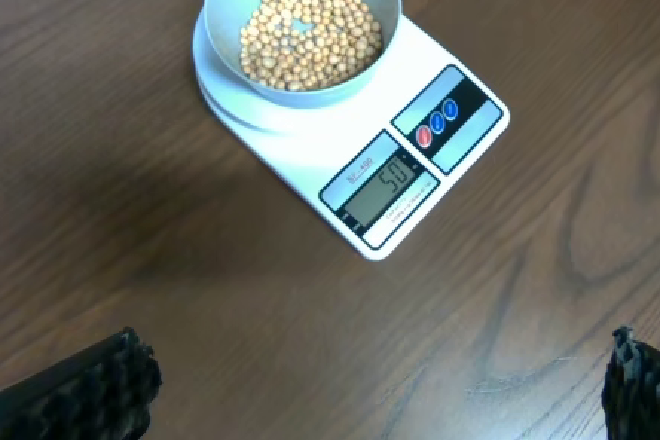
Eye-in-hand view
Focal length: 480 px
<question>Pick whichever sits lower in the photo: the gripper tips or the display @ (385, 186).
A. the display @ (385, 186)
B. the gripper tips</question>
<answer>B. the gripper tips</answer>
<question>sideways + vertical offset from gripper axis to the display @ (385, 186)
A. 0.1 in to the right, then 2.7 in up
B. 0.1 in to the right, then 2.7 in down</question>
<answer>B. 0.1 in to the right, then 2.7 in down</answer>
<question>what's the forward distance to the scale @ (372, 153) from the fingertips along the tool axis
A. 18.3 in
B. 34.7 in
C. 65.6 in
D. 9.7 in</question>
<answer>D. 9.7 in</answer>
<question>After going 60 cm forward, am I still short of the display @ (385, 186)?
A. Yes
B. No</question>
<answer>B. No</answer>
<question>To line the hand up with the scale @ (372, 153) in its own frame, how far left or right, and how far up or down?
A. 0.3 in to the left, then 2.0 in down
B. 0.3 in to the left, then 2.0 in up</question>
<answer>A. 0.3 in to the left, then 2.0 in down</answer>
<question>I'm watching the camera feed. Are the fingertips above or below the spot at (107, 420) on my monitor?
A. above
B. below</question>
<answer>A. above</answer>
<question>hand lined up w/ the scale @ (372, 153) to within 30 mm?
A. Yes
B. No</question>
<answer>B. No</answer>
